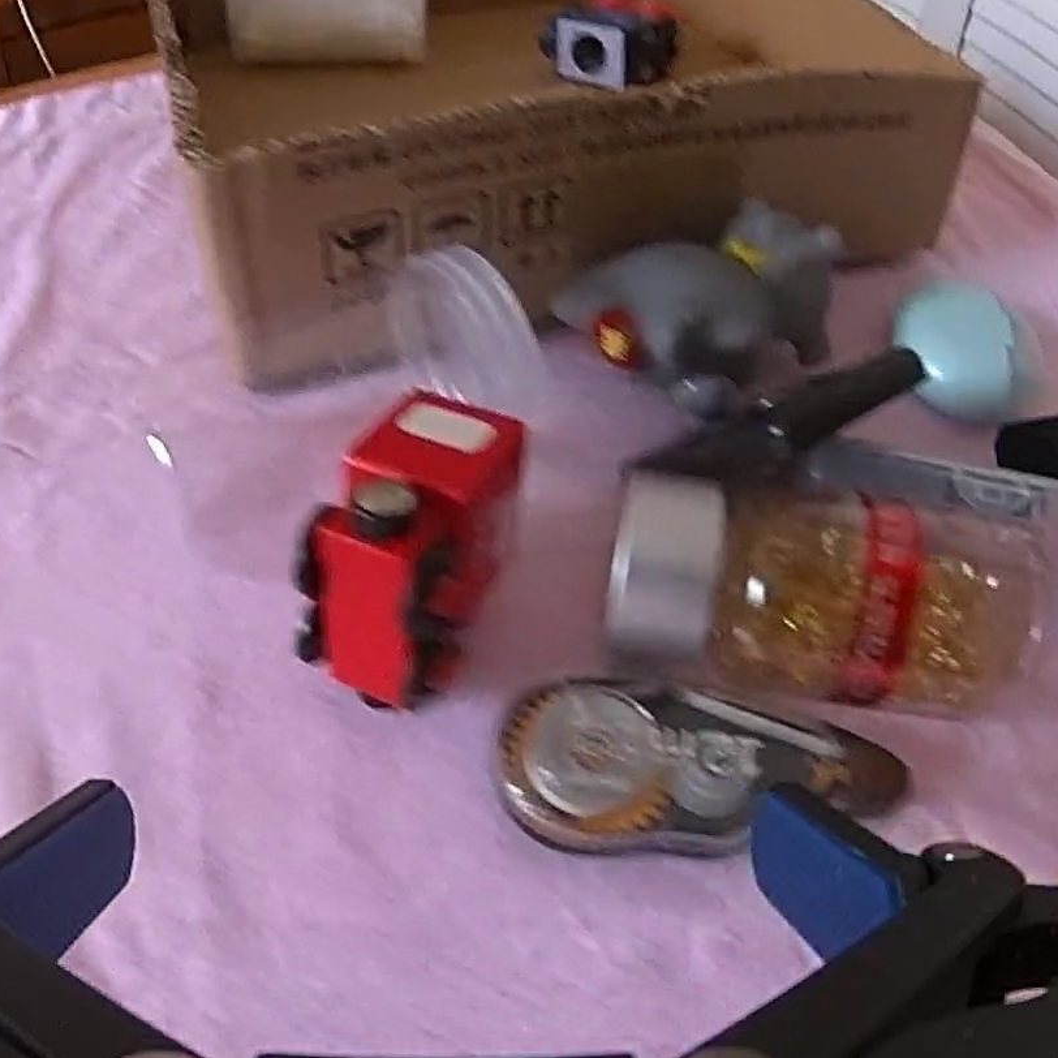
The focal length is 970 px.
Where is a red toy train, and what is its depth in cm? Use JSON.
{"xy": [392, 564], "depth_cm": 17.3}
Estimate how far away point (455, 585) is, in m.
0.179
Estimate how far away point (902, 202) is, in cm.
28.3
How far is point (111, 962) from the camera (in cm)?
17.1
